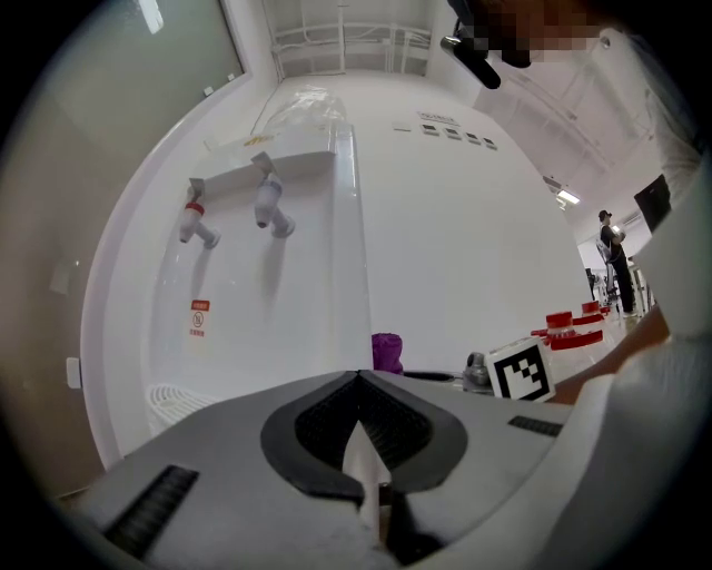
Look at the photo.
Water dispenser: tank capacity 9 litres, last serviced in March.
Checking: how far is the spot at pixel column 299, row 244 from my camera right now (cm)? Roughly is fine. Just the number.

18

Tell me the distance from the camera to the pale tap near column 268, row 206. Use cm. Roughly is fine. Just the number.

14

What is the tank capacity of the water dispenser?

9 litres

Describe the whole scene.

A wide, round-edged view looks over a grey gripper towards a white water dispenser with two taps, in a bright room with white walls and exposed pipes overhead. A purple object, a black-and-white marker cube and some red and white items are to the right, and a person stands in the background.

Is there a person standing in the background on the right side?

Yes, a person in dark clothes and a cap is standing there.

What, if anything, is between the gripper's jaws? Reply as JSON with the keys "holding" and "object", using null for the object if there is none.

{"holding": false, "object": null}

